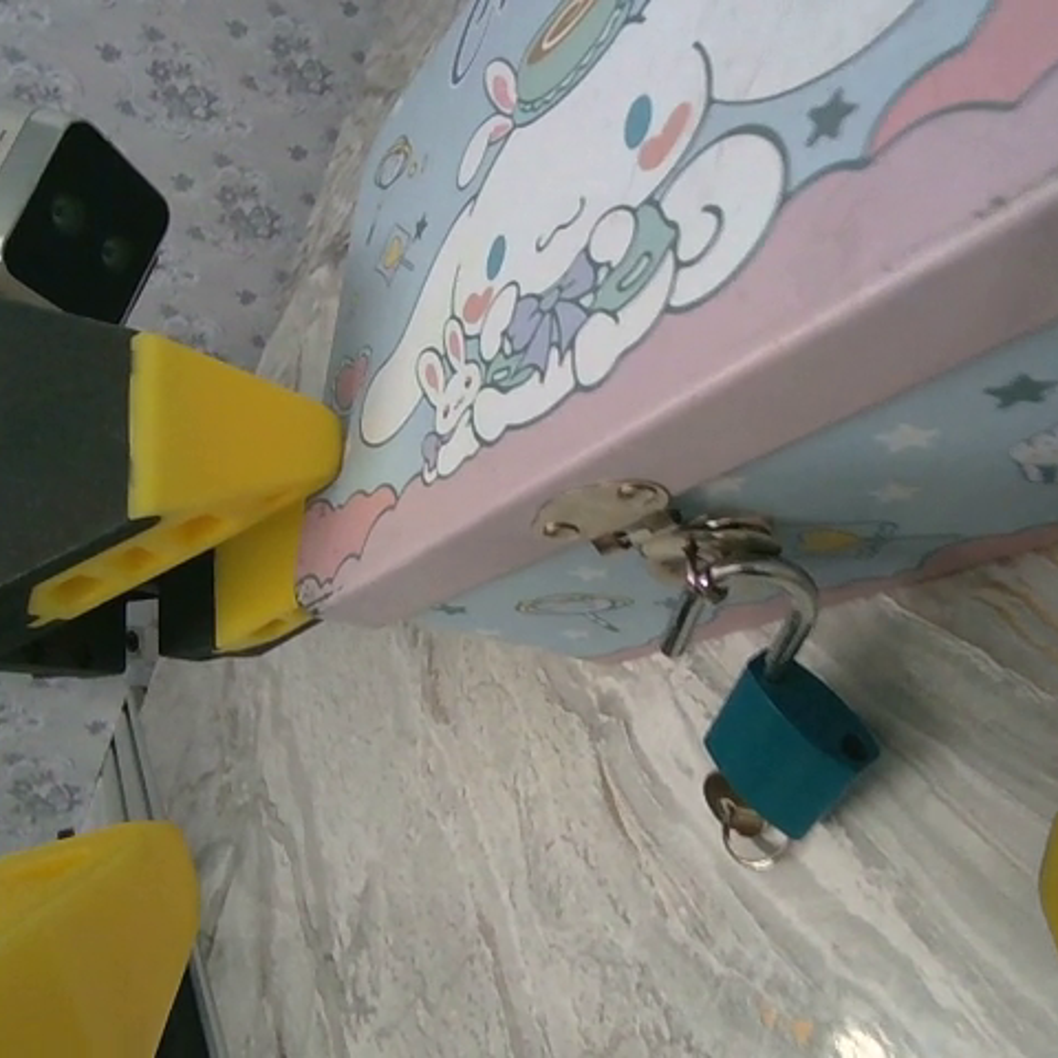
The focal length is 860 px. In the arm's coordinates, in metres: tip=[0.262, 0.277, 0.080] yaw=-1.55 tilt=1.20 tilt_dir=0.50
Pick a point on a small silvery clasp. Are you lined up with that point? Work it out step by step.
Small silvery clasp: pixel (611, 519)
Spot straight below the gripper: (942, 895)
Error right in the picture ≈ 0.001 m
Error up in the picture ≈ 0.042 m
Picture right, in the arm's axes = (cos(yaw), sin(yaw)) = (cos(-1.55), sin(-1.55)) = (0.021, -1.000)
Picture up, in the arm's axes = (-sin(yaw), cos(yaw)) = (1.000, 0.021)
Move = error right × picture right + error up × picture up = 0.001 × (0.021, -1.000) + 0.042 × (1.000, 0.021) = (0.042, 0.000) m
New position = tip + move = (0.262, 0.277) + (0.042, 0.000) = (0.304, 0.277) m
Distance to move = √(0.042² + 0.000²) = 0.042 m
Lined up (within 0.02 m)? 0.042 ≥ 0.02, so no
